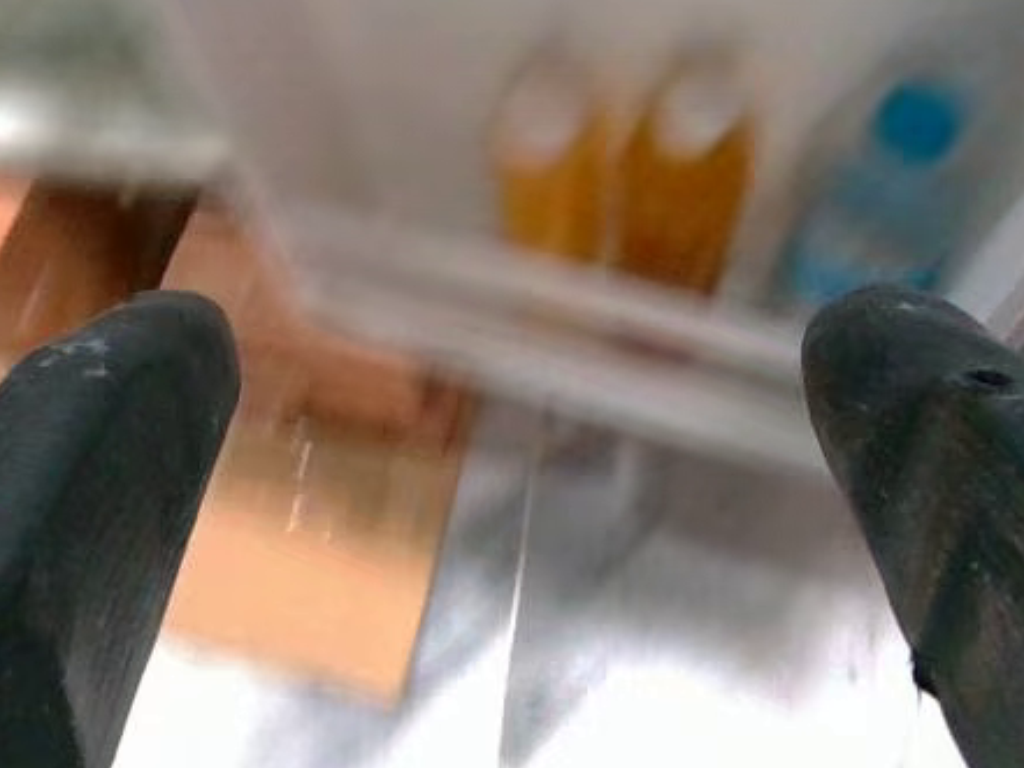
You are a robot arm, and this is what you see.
open gripper how much for the orange bottle at (546, 128)?
Answer: 5.5 centimeters
The orange bottle at (546, 128) is how far from the camera?
Answer: 42.7 centimeters
